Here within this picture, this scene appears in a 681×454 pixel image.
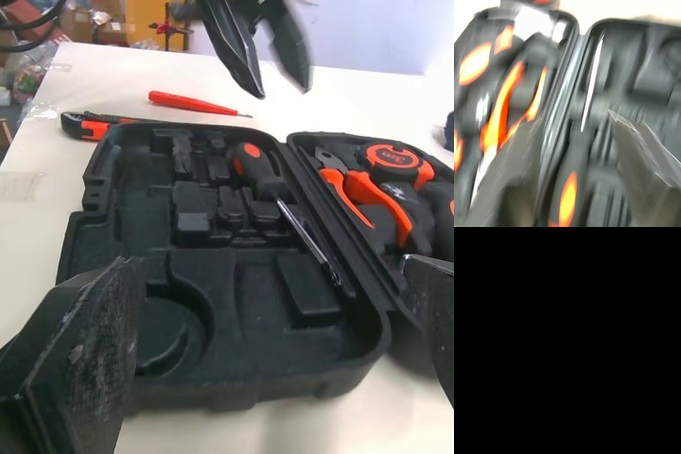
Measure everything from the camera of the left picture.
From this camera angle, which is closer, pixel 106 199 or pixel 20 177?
pixel 106 199

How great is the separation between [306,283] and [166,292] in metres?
0.070

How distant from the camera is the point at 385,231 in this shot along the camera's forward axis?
9.23 inches

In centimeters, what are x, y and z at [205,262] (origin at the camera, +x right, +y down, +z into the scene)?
(-1.1, 1.8, 19.0)

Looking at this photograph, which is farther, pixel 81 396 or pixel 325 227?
pixel 325 227

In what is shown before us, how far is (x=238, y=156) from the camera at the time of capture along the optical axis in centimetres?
29.3

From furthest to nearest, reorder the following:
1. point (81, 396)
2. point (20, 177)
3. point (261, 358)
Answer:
point (20, 177)
point (261, 358)
point (81, 396)

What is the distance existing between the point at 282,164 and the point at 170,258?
0.141 meters

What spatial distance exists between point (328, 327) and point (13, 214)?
205 mm

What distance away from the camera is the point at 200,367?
0.139m

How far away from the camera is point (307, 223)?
228 mm

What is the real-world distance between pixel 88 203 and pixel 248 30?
14.7 cm

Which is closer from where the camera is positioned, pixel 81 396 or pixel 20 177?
pixel 81 396

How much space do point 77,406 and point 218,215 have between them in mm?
172

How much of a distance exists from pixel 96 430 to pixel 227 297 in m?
0.109

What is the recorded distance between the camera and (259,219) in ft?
0.746

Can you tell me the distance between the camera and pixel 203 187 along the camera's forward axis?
0.274m

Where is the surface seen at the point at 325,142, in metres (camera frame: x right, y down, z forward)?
(0.093, -0.079, 0.345)

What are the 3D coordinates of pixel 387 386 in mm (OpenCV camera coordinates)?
(73, 73, 163)

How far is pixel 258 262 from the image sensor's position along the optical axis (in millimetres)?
208

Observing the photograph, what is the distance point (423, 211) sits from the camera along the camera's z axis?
25.2cm

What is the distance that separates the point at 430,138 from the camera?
1.574ft

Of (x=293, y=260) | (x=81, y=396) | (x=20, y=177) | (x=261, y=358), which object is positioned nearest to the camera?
(x=81, y=396)
